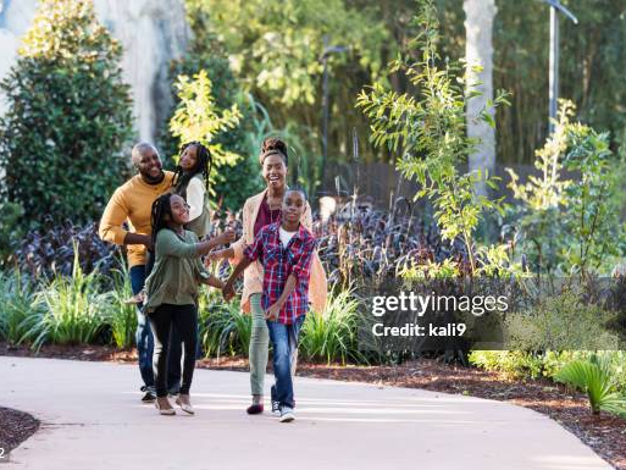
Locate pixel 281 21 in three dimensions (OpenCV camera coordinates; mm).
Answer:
(-895, -6024, 38428)

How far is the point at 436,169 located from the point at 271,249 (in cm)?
296

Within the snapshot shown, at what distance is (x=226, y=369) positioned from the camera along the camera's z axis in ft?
36.5

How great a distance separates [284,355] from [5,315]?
5.20 meters

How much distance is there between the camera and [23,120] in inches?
662

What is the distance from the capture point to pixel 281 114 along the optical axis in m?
42.2

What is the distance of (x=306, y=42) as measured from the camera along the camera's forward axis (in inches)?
1404

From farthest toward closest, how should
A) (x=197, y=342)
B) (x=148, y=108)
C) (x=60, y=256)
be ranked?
(x=148, y=108), (x=60, y=256), (x=197, y=342)

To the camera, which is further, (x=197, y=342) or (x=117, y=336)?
(x=117, y=336)

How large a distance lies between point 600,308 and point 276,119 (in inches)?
1243

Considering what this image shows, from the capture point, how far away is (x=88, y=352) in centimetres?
1200

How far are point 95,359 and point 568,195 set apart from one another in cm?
454

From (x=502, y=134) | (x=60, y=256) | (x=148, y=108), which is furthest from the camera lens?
(x=502, y=134)

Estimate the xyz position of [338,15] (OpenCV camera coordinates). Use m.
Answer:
(0.68, -5.84, 36.24)

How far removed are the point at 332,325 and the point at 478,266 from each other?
2107mm

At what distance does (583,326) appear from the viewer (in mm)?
10238

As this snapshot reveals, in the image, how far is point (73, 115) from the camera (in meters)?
17.2

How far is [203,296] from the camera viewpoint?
12.0 metres

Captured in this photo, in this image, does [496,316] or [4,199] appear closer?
[496,316]

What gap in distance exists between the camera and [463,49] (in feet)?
139

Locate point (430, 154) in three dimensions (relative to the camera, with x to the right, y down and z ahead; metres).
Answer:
(0.96, -0.66, 11.18)

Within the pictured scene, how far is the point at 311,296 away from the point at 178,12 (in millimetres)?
15086

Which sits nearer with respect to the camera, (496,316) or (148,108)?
(496,316)
